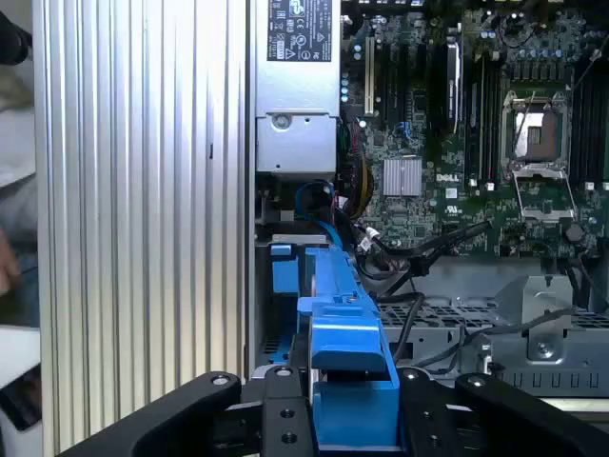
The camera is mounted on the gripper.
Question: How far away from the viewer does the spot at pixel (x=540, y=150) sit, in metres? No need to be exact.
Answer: 0.43 metres.

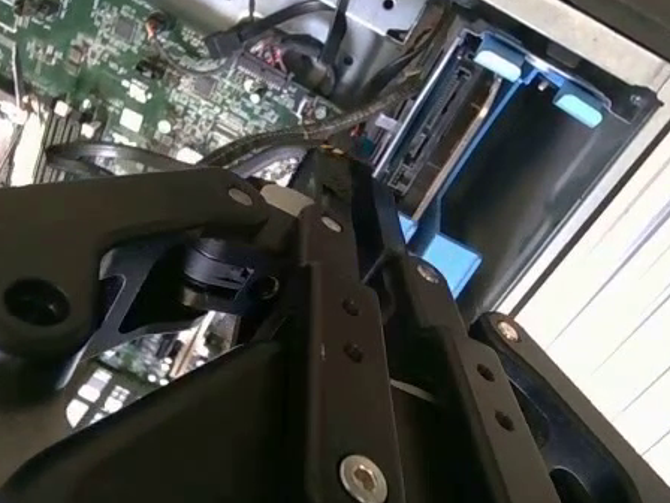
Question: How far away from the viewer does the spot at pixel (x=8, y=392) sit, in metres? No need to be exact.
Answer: 0.07 metres.

